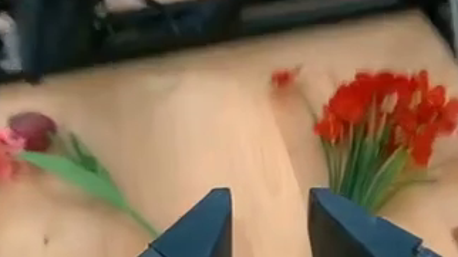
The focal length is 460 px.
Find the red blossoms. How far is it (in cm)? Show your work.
Location: (386, 111)
Edges: (333, 95), (457, 127)
Size in pixels = √((457 - 333)² + (127 - 95)²) = 128 px
True size ≈ 10.1 cm
Depth = focal length × true size / size in pixels = 460 × 10.1 / 128 = 36.3 cm
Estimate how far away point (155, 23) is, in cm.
48.3
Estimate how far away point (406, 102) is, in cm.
36.6
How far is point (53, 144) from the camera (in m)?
0.42
